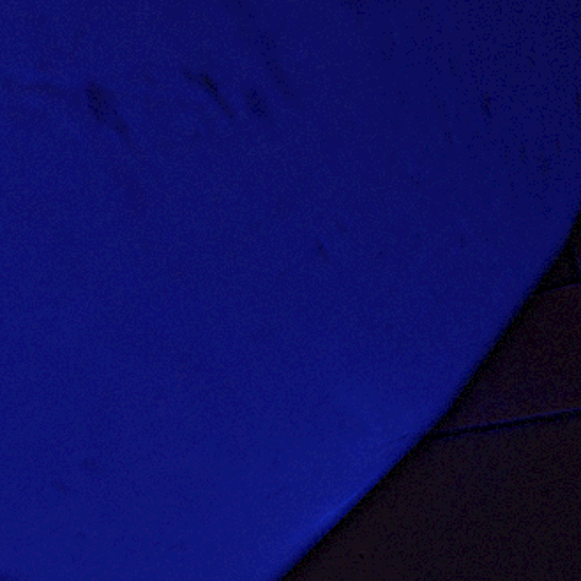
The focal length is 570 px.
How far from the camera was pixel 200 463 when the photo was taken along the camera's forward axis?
1115 mm

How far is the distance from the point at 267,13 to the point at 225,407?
2.26 ft

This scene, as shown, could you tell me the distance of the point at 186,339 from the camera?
952 mm

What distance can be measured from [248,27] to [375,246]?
19.2 inches

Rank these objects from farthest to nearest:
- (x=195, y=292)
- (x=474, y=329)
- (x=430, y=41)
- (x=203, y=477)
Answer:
(x=474, y=329) → (x=203, y=477) → (x=430, y=41) → (x=195, y=292)

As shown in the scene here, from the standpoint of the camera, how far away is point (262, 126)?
0.84m

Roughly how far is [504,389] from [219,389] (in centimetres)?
88

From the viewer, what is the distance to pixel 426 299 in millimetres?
1272

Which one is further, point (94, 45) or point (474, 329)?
point (474, 329)

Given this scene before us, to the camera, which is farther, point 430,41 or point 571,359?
point 571,359

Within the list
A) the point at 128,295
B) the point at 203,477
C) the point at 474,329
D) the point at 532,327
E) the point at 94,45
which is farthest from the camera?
the point at 532,327

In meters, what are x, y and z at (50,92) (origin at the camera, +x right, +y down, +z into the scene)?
(-0.32, -0.26, 0.69)

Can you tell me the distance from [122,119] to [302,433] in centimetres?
76

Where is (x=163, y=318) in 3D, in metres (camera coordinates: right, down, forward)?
(-0.20, 0.04, 0.91)

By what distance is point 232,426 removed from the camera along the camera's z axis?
3.65 feet

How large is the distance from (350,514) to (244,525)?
1.30 feet

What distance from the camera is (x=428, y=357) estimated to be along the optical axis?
4.47 feet

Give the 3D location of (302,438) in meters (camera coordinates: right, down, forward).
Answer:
(0.02, 0.29, 1.25)

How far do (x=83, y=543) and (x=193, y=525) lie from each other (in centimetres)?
22

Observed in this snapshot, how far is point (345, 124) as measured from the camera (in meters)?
0.91

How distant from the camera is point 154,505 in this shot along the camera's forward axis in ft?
3.62

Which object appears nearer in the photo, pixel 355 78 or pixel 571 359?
pixel 355 78

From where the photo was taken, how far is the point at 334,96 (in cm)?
88
